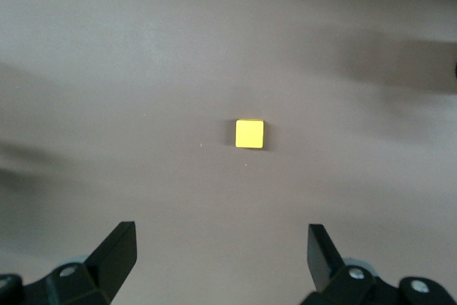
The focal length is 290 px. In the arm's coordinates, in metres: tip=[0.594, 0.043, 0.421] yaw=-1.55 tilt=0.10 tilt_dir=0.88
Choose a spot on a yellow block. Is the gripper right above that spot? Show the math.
Yellow block: pixel (250, 134)
Going straight down, the gripper lands at: (251, 146)
Error right in the picture ≈ -0.003 m
Error up in the picture ≈ 0.022 m
Picture right, in the arm's axes = (cos(yaw), sin(yaw)) = (cos(-1.55), sin(-1.55)) = (0.021, -1.000)
Picture up, in the arm's axes = (-sin(yaw), cos(yaw)) = (1.000, 0.021)
Move = error right × picture right + error up × picture up = -0.003 × (0.021, -1.000) + 0.022 × (1.000, 0.021) = (0.022, 0.003) m
Goal = tip + move = (0.594, 0.043) + (0.022, 0.003) = (0.616, 0.046) m
Length of the move = √(0.022² + 0.003²) = 0.022 m
Lined up (within 0.02 m)? 0.022 ≥ 0.02, so no
